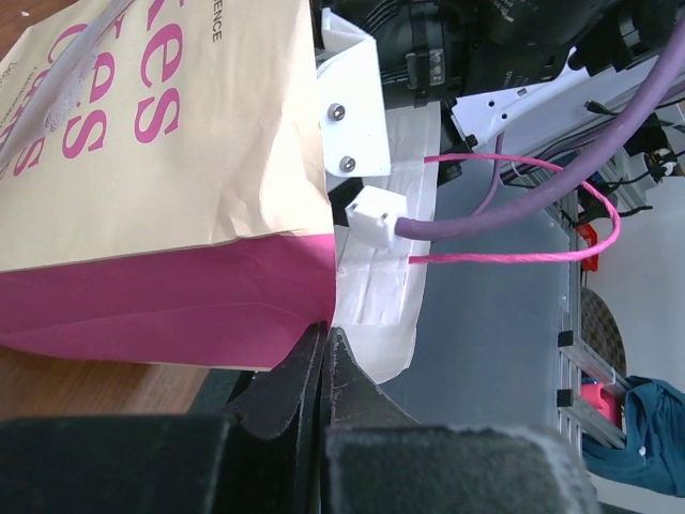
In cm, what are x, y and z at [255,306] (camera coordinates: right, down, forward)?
(-3.3, 1.6, 14.8)

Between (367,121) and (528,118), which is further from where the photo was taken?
(528,118)

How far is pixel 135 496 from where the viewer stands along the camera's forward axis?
3.0cm

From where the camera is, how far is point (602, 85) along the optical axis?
64.4cm

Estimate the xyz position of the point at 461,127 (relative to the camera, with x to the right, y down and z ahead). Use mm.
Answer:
(118, -138, 435)

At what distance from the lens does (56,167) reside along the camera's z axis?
159mm

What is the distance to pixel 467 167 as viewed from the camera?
744mm

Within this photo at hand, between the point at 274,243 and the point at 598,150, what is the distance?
0.100 metres

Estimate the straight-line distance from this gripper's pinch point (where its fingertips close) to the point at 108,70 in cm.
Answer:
13.3

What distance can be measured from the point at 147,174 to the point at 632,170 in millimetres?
1539

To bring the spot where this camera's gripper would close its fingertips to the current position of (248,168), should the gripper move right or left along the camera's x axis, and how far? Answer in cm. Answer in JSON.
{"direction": "left", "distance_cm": 1.9}

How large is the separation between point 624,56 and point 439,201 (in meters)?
0.458

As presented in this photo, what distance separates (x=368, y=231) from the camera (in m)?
0.156

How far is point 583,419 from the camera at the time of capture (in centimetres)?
70.0

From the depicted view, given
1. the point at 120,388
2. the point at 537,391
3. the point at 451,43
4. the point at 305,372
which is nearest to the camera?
the point at 305,372

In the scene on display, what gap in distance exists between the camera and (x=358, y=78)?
136mm

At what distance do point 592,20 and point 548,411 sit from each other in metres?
0.641

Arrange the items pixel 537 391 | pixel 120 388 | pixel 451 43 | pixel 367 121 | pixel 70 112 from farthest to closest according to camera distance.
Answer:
pixel 537 391, pixel 120 388, pixel 451 43, pixel 70 112, pixel 367 121

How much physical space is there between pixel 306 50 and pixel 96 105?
94 millimetres

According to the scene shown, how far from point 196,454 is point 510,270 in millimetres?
752

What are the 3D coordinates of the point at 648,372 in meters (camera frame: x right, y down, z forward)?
(1.116, 0.417, 1.541)

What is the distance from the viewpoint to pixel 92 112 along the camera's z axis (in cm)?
16.0

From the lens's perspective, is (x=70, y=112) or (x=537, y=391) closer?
(x=70, y=112)

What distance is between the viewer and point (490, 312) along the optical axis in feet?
2.128

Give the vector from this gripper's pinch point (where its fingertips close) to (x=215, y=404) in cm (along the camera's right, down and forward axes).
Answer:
(-10.6, 9.8, 20.6)

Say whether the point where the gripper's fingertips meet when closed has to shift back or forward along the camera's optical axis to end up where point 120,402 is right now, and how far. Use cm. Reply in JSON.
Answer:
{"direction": "forward", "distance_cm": 16.0}

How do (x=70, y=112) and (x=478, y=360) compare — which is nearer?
(x=70, y=112)
